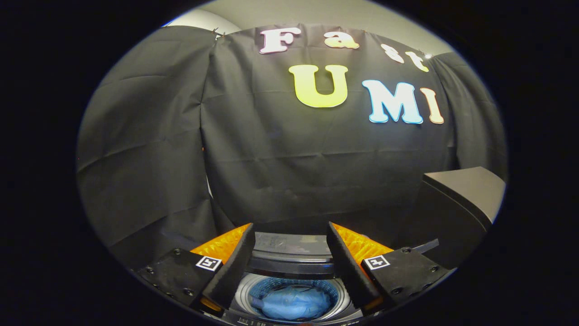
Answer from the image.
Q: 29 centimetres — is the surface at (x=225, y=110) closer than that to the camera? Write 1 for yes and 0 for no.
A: 0
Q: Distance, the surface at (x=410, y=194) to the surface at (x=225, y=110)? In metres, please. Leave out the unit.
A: 1.194
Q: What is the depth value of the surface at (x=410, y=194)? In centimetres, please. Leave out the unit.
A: 71.1
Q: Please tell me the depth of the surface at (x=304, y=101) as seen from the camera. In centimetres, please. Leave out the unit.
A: 69.0
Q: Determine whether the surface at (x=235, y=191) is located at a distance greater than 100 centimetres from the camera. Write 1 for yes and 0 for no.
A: 0
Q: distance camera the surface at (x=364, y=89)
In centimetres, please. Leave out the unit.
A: 64.3
